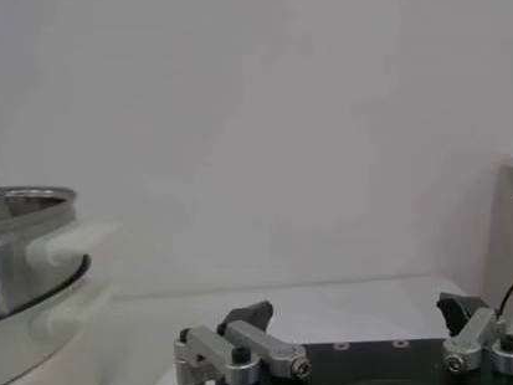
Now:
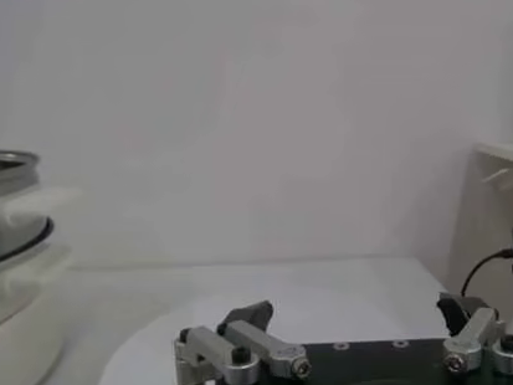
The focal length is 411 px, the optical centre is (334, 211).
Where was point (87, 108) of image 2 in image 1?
[117, 141]
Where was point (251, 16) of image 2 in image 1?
[274, 44]
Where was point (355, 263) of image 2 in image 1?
[386, 285]
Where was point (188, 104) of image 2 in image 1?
[214, 133]
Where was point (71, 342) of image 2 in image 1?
[108, 377]
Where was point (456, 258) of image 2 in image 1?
[489, 276]
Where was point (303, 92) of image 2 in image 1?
[328, 115]
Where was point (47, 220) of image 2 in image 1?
[84, 256]
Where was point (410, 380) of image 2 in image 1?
on the gripper
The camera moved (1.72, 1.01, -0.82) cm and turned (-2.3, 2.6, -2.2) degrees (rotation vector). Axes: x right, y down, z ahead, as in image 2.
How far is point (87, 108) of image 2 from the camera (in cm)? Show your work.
Match in image 1: (117, 141)
Lens distortion: small
With the camera's turn undone = (117, 141) rotated by (2.3, -2.6, 2.2) degrees = (94, 113)
Parallax in x = 94 - 87 = 7 px, too small to triangulate
Depth by eye ≈ 64.7 cm
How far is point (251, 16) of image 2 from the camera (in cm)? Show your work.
Match in image 1: (274, 44)
Lens distortion: small
With the camera's turn undone = (274, 44) rotated by (2.3, -2.6, 2.2) degrees = (261, 20)
Parallax in x = 261 - 251 = 10 px
Pixels from centre = 261 - 334 = -73 px
Depth = (focal length × move right - pixels from centre × move ahead) / parallax = (411 × 1.72 - (-73) × (-0.82)) / 10 = (706.92 - 59.86) / 10 = 647.06 / 10 = 64.7 cm
